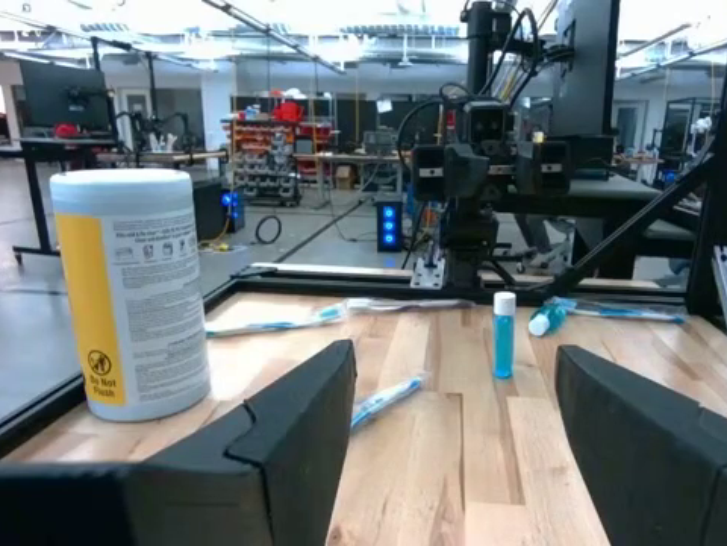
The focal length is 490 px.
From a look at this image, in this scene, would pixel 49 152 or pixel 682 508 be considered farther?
pixel 49 152

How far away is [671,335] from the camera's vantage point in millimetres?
446

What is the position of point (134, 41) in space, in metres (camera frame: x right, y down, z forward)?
(-1.925, -1.952, 4.337)

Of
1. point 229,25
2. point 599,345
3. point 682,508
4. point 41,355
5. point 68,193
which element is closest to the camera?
point 682,508

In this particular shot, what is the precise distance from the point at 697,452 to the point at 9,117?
542.2cm

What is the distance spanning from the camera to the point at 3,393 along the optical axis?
1.916m

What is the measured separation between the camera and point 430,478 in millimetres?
301

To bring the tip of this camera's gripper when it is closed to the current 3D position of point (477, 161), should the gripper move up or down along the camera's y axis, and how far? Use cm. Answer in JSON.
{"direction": "up", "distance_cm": 14.1}

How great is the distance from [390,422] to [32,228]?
414.4 cm

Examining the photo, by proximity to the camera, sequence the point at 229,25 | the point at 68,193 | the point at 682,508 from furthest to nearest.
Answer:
the point at 229,25 > the point at 68,193 > the point at 682,508

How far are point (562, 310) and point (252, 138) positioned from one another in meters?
4.225

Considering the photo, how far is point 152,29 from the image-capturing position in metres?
4.295

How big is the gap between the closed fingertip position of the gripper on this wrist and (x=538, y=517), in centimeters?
21.5

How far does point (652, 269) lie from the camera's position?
0.604 meters

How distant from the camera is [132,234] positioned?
0.337 metres

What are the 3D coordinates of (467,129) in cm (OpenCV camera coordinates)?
(11.2, -15.4, 52.2)

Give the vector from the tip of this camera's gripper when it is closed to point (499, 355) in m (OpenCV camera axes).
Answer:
(0.091, 0.048, 0.288)

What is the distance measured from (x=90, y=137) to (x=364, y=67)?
2193mm

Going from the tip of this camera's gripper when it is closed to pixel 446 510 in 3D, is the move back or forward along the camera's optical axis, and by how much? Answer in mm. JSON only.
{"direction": "forward", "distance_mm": 170}

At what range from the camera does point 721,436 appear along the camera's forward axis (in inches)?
2.39

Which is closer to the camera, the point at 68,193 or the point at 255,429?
the point at 255,429

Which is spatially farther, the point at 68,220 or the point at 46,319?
the point at 46,319

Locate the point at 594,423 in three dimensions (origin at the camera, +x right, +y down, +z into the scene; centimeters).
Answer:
(4.1, 2.7, 8.4)

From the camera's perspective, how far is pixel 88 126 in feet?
11.523

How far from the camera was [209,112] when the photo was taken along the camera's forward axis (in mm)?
4519

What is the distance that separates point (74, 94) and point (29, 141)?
0.431 metres

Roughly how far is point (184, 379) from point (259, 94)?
4.493 meters
